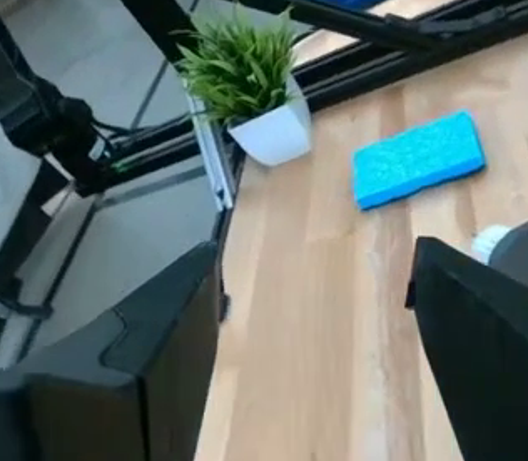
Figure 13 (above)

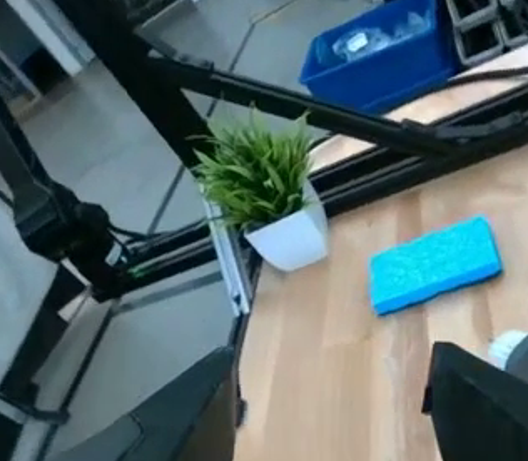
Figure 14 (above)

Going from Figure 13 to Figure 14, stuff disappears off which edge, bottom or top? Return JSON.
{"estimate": "bottom"}

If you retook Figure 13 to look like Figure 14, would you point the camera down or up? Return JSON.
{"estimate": "up"}

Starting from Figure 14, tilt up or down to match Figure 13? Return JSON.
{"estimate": "down"}

